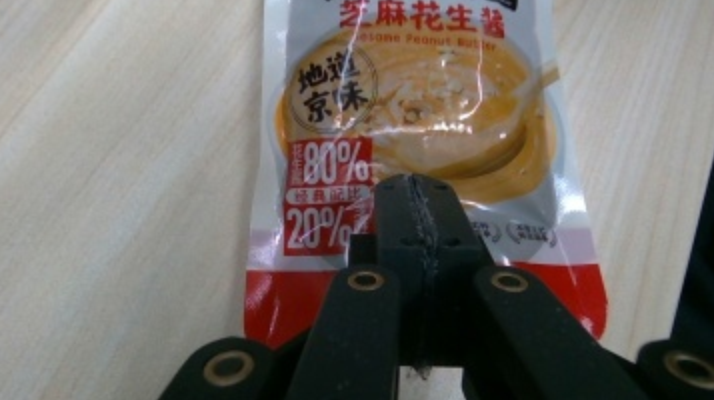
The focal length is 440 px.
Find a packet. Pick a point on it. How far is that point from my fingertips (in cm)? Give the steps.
Where the fingertips would meet: pixel (409, 213), depth ≈ 11.4 cm
Packet: pixel (411, 87), depth ≈ 11.4 cm
Forward = object depth − fingertip depth = 11.4 − 11.4 = 0.0 cm
Right of the fingertips ≈ 0.1 cm
Down from the fingertips ≈ -3.3 cm
Total distance = √(forward² + right² + down²) = √(0.0² + 0.1² + (-3.3)²) = 3.3 cm
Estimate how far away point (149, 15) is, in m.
0.127
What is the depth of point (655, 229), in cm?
13.5
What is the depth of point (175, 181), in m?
0.118
